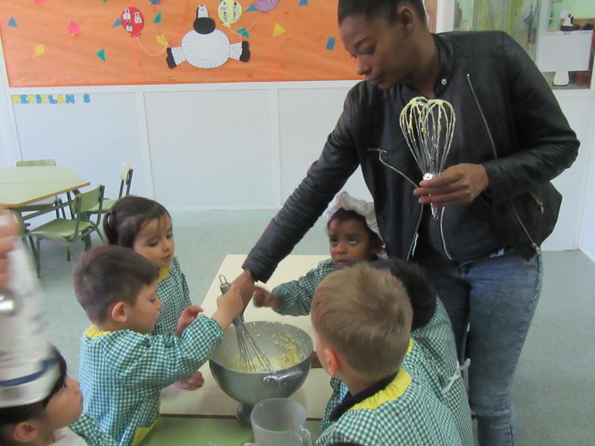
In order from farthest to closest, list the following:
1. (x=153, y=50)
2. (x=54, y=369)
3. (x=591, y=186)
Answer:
(x=153, y=50) > (x=591, y=186) > (x=54, y=369)

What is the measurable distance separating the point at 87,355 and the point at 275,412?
42cm

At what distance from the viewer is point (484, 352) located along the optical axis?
4.52 feet

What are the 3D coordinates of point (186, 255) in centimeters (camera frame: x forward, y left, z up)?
(382, 76, -22)

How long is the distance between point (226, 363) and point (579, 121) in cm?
301

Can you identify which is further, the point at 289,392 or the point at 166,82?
the point at 166,82

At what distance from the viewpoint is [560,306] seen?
2965 mm

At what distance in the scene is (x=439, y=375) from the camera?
1.20 m

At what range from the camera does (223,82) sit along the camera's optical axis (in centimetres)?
450

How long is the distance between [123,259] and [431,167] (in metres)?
0.72

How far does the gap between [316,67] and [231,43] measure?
0.70 metres

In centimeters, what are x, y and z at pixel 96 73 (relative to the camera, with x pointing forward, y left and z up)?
(452, 162, 120)

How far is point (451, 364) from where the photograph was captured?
49.5 inches

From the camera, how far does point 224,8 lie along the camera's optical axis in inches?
170

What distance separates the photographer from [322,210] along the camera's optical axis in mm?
1566

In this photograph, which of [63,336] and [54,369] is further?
[63,336]

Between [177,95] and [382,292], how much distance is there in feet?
12.8

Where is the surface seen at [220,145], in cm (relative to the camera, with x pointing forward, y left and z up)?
(467, 64, 65)

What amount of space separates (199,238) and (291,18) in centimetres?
183

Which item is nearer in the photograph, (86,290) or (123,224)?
(86,290)

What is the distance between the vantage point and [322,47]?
4395 millimetres

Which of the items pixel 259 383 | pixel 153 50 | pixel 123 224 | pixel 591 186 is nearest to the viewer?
pixel 259 383

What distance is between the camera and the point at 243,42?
440cm
